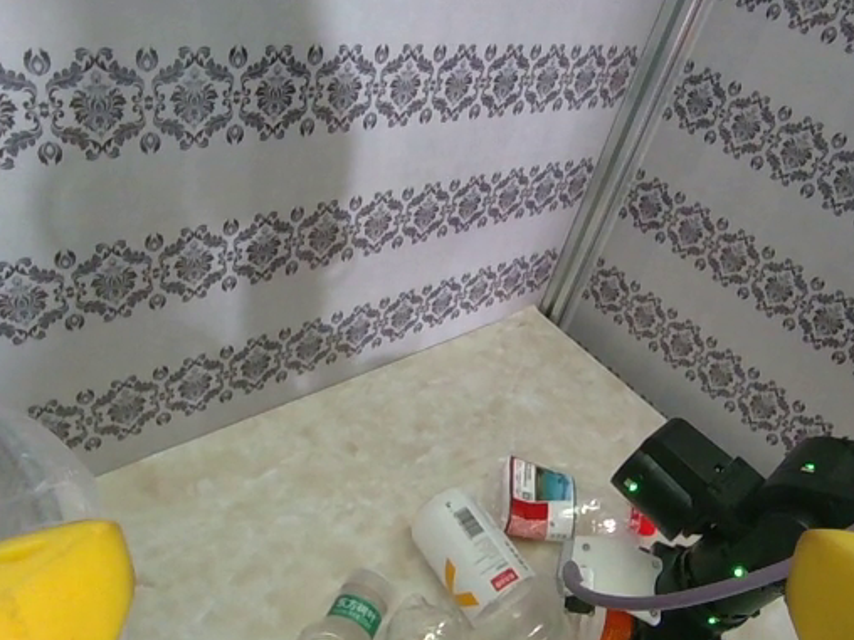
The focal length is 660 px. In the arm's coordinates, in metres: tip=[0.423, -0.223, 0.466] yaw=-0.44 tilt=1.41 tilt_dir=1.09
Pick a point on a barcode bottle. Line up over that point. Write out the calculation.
Barcode bottle: at (426, 635)
Spot straight below the gripper: below the picture
Gap right in the picture ≈ 0.074 m
Gap up in the picture ≈ 0.203 m
Picture right, in the arm's axes = (cos(yaw), sin(yaw)) = (cos(-0.44), sin(-0.44)) = (0.905, -0.426)
Picture up, in the arm's axes = (-sin(yaw), cos(yaw)) = (0.426, 0.905)
Move = gap right × picture right + gap up × picture up = 0.074 × (0.905, -0.426) + 0.203 × (0.426, 0.905) = (0.153, 0.152) m
Target = tip + move = (0.423, -0.223) + (0.153, 0.152) = (0.576, -0.071) m
Distance to move = √(0.153² + 0.152²) = 0.216 m
Lined up before moving (within 0.02 m)? 0.216 ≥ 0.02, so no
